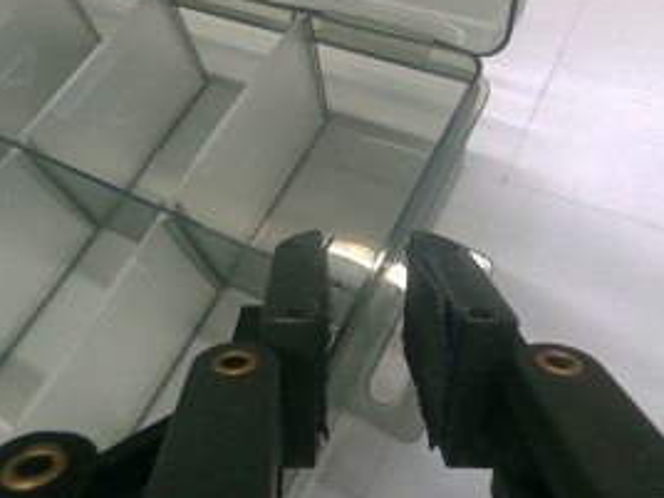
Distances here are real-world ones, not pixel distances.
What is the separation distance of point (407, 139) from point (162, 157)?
8.1 cm

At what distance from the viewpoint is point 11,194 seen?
0.446 ft

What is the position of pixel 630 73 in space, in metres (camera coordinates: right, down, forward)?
(0.093, -0.055, 0.170)

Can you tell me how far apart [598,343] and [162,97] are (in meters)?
0.146

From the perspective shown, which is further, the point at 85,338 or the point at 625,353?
the point at 625,353

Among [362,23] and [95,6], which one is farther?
[95,6]

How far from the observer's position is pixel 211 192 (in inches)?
5.17

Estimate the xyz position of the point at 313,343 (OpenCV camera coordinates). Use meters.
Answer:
(-0.003, 0.013, 0.074)

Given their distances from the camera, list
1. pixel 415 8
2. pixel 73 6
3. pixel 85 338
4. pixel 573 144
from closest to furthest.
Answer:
pixel 85 338
pixel 415 8
pixel 573 144
pixel 73 6

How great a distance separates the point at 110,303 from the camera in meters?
0.110

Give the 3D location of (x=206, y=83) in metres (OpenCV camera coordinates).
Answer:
(-0.044, -0.058, 0.190)

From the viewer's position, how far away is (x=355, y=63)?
184 millimetres

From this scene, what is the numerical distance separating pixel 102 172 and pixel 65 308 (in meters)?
0.042

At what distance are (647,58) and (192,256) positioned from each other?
153 mm

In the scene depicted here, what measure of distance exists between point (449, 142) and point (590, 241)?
61mm

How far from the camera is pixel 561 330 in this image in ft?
0.448

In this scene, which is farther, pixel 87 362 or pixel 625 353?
pixel 625 353

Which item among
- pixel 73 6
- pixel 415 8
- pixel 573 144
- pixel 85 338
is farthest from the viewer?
pixel 73 6

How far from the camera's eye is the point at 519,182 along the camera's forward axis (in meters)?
0.158

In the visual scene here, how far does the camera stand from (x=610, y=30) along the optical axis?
0.179 metres

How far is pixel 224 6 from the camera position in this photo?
0.497 feet

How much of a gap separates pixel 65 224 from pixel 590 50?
0.565ft

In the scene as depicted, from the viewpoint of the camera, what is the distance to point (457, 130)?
120mm
